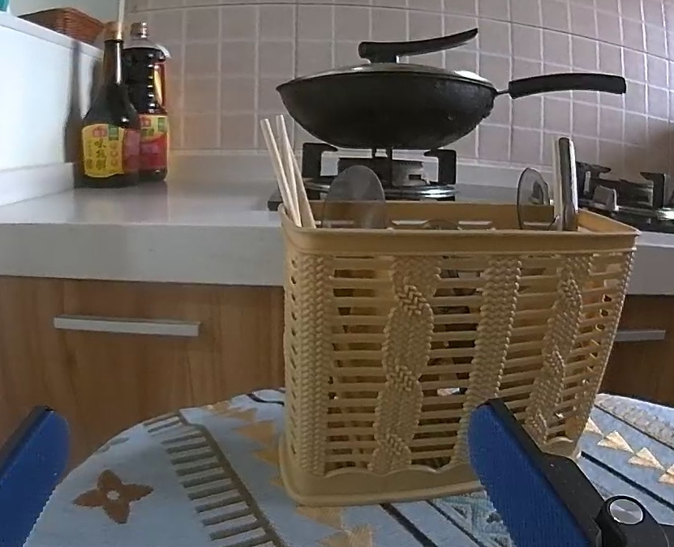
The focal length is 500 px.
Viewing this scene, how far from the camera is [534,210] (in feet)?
0.931

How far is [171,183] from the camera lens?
2.617 feet

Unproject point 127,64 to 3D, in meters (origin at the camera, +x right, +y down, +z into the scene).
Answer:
(-0.348, -0.361, 0.743)

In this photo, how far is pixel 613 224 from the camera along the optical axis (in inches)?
9.95

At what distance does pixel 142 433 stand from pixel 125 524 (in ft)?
0.356

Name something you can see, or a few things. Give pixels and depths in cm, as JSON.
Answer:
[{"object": "black wok", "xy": [388, 107], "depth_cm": 57.7}, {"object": "tan woven plastic utensil basket", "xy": [449, 350], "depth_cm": 22.1}, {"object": "utensil handle", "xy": [564, 184], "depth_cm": 28.4}, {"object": "kitchen counter", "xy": [109, 220], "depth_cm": 39.9}]

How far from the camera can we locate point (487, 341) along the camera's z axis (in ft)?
0.730

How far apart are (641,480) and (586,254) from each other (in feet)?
0.506

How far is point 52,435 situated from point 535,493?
4.09 inches

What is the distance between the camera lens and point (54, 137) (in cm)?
64.5

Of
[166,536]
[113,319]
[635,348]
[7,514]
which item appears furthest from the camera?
[635,348]

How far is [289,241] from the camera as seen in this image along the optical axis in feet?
0.683

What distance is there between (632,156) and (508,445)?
1147 millimetres

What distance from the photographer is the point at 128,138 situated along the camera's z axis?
692 millimetres

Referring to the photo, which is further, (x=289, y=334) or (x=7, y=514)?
(x=289, y=334)

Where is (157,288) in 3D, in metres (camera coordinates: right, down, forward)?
(-0.153, 0.013, 0.407)

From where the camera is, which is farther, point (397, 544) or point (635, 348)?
point (635, 348)

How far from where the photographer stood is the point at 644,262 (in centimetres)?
42.0
